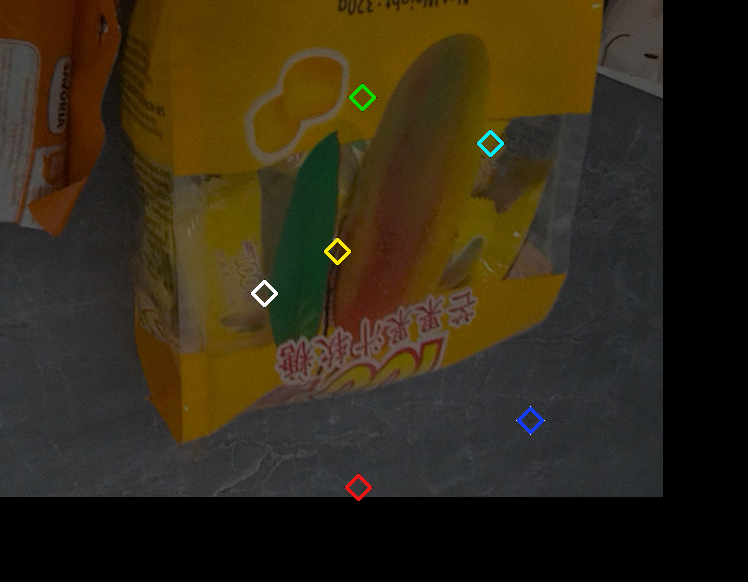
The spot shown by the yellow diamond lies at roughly 0.179 m from the camera.
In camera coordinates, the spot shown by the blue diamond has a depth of 0.352 m.
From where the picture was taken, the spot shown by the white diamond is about 0.169 m away.
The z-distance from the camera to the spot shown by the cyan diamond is 0.194 m.
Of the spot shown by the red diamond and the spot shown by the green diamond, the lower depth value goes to the spot shown by the green diamond.
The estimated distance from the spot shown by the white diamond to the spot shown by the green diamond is 0.056 m.
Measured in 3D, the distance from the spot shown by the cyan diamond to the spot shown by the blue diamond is 0.199 m.
